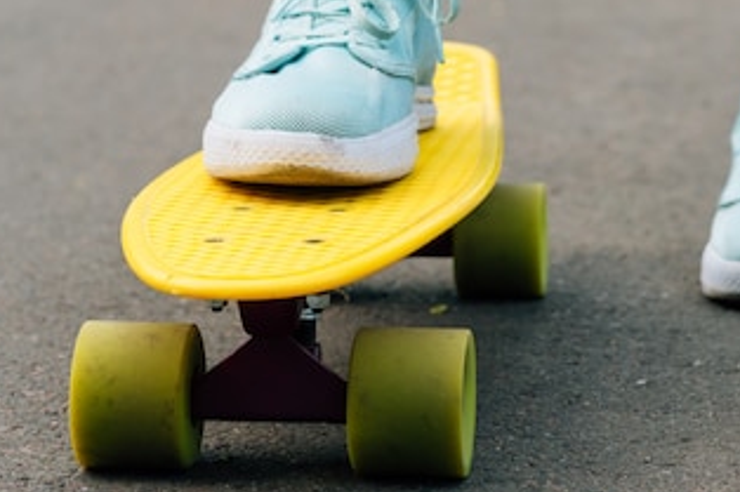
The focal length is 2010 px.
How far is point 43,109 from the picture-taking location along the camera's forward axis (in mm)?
3353

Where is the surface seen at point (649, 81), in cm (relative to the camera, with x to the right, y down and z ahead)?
(49, -29, 354)

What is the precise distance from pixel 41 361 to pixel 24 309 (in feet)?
0.65

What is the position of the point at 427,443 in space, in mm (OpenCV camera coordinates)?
(49, 169, 1728)

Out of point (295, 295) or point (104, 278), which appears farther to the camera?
point (104, 278)

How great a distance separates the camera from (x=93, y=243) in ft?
8.45

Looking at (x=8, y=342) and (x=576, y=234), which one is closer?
(x=8, y=342)

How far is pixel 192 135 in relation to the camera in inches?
125

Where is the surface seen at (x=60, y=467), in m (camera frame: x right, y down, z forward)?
(-0.28, 0.20, 1.82)

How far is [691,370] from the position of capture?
2.07m

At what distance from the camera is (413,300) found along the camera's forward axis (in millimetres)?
2336

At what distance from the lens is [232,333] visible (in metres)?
2.20

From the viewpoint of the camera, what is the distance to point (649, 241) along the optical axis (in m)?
2.57

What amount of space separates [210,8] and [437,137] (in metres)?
2.22

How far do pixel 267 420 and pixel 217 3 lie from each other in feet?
8.39

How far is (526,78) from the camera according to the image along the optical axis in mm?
3559

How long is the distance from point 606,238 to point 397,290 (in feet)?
1.16

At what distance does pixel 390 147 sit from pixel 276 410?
0.27 m

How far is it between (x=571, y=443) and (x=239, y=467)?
308 millimetres

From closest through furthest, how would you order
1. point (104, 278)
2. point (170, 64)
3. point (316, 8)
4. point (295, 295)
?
point (295, 295), point (316, 8), point (104, 278), point (170, 64)

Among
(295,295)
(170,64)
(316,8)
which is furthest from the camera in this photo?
(170,64)

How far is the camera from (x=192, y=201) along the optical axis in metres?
1.86

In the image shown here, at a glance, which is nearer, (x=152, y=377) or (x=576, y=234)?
(x=152, y=377)
